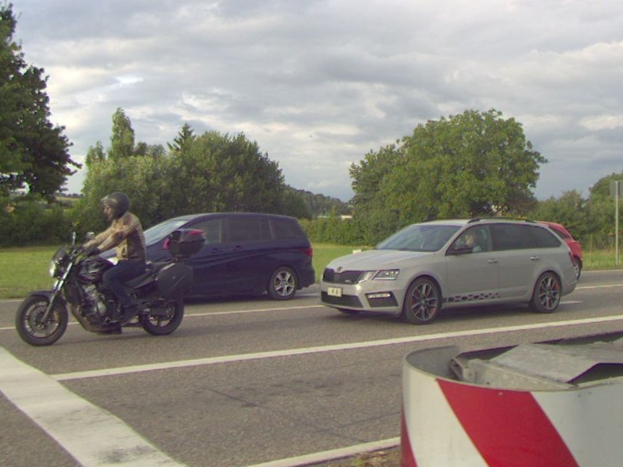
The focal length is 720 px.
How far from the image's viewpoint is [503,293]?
1123 centimetres

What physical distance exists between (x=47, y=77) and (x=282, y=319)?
1525cm

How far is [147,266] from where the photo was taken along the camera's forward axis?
870cm

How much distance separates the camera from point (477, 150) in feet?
241

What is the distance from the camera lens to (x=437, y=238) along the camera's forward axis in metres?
10.7

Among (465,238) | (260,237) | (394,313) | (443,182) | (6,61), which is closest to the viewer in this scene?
(394,313)

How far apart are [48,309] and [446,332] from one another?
462 centimetres

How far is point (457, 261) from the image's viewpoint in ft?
34.8

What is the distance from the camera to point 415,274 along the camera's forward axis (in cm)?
1013

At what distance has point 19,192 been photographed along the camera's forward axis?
700 inches

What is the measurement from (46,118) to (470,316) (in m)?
16.7

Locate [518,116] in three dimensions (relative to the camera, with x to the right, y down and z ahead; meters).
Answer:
(20.68, -11.29, 73.35)

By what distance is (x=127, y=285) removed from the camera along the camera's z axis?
28.3ft

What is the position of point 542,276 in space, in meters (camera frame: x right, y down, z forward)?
(3.61, 0.63, 11.70)

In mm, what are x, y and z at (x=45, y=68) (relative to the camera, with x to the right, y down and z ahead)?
(-9325, -5546, 24354)

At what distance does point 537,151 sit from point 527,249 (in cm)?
6866

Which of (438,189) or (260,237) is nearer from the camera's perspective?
(260,237)

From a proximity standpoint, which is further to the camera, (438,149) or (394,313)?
(438,149)

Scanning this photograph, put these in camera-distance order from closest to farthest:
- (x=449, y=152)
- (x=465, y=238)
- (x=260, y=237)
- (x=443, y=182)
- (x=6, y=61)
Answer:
(x=465, y=238) < (x=260, y=237) < (x=6, y=61) < (x=443, y=182) < (x=449, y=152)

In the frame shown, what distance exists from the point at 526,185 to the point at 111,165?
43.3m

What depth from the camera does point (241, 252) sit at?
12.9 meters

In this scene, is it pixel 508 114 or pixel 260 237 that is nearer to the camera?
pixel 260 237

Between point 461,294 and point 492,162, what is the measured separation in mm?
66994
